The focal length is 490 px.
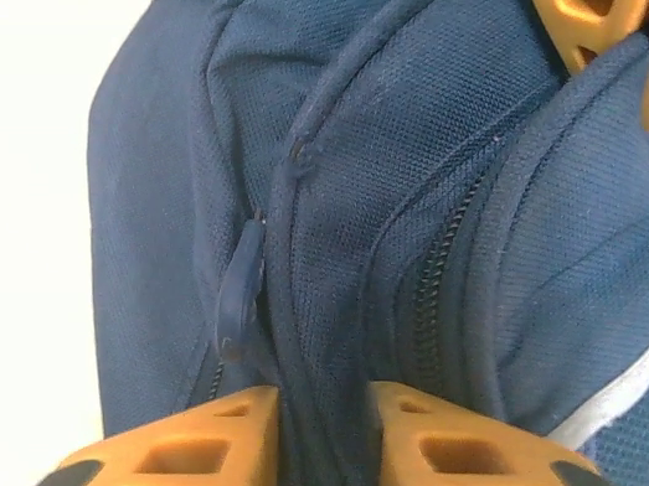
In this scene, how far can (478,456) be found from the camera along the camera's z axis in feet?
0.231

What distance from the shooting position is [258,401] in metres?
0.082

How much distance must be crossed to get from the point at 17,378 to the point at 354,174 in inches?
4.64

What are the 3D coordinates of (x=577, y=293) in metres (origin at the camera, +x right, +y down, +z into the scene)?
(0.046, 0.009, 0.088)

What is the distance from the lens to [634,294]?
9.0 cm

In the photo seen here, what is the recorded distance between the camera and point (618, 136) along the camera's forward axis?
3.17 inches

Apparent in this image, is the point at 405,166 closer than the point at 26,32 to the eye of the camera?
Yes

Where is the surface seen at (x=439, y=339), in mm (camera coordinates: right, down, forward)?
(21, 17, 89)

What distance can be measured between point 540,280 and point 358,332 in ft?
0.111

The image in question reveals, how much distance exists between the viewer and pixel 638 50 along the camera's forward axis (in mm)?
74

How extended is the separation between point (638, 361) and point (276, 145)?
78mm

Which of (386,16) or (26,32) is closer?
(386,16)

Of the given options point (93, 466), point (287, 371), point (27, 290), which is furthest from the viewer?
point (27, 290)

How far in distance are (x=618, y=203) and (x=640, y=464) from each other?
0.053 meters

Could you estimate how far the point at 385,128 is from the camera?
3.41 inches

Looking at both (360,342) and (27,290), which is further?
(27,290)

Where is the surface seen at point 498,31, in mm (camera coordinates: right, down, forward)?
(31, -37, 85)

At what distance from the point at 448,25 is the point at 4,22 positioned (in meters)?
0.146

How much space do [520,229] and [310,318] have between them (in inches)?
1.53

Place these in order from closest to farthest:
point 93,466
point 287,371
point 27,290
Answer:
point 93,466, point 287,371, point 27,290

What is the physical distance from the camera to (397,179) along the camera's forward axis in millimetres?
88

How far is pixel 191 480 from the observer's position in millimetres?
61

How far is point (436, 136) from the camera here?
87 mm
